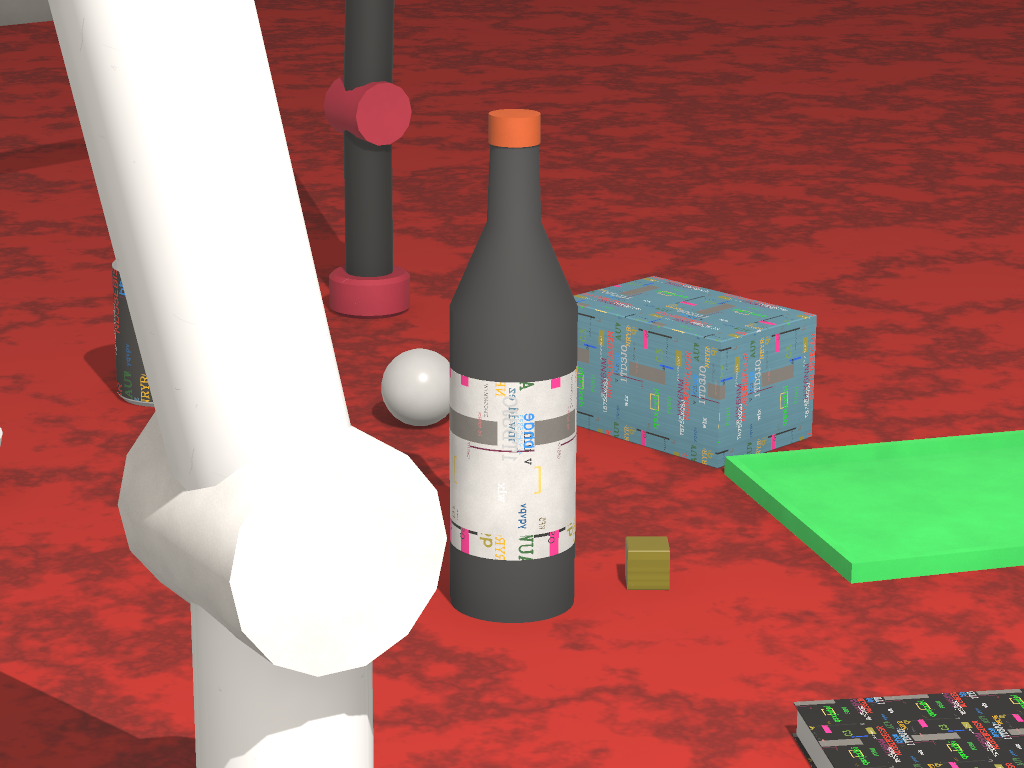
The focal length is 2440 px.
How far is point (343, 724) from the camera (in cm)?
103.9
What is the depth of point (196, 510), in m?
0.999
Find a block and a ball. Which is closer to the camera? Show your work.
Block: pixel (647, 563), depth ≈ 150.4 cm
Ball: pixel (417, 387), depth ≈ 179.8 cm
Depths: 150.4 < 179.8
Answer: block
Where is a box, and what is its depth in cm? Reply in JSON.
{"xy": [694, 370], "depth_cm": 173.4}
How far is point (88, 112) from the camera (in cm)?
94.4
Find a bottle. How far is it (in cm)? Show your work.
Pixel: (513, 400)
Edge pixels: (513, 109), (513, 622)
Size in pixels = 622 - 109 = 513 px
True size ≈ 30.5 cm
Distance = focal length * true size / size in pixels = 2440 * 30.5 / 513 = 145.1 cm
